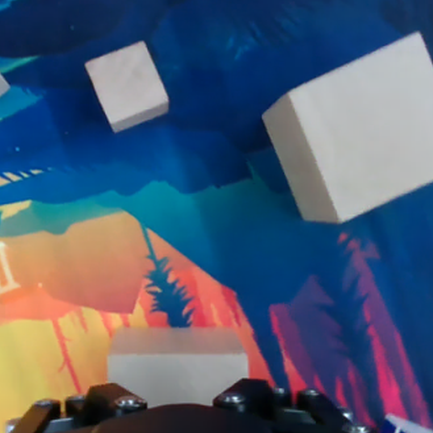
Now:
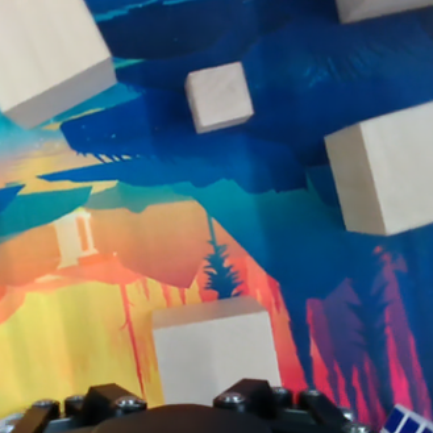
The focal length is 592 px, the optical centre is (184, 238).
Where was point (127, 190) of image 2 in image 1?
[43, 209]
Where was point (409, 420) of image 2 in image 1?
out of view
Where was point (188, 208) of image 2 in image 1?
[118, 221]
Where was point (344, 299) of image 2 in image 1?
[313, 301]
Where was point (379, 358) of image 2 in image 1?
[362, 362]
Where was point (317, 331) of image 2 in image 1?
[288, 341]
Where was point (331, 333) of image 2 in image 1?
[302, 341]
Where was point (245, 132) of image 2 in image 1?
[169, 123]
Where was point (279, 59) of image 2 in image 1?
[197, 34]
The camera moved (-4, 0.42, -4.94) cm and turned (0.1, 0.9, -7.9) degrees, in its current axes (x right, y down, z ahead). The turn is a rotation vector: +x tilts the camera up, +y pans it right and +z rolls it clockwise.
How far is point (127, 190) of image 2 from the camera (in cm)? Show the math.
In image 1: (43, 209)
Lens distortion: small
With the camera's turn undone = (43, 209) rotated by (-0.1, -0.9, 7.9) degrees = (38, 190)
Disparity in x = 38 − 127 = -89 px
Pixels from centre = 38 − 184 = -146 px
Depth = (focal length × move right − pixels from centre × move ahead) / disparity = (592 × (-4) − (-146) × (-4.94)) / (-89) = (-2368 − 721.24) / (-89) = -3089.24 / (-89) = 34.7 cm
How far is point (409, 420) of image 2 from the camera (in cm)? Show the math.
In image 1: out of view, so can't triangulate
Estimated depth ≈ 34.1 cm
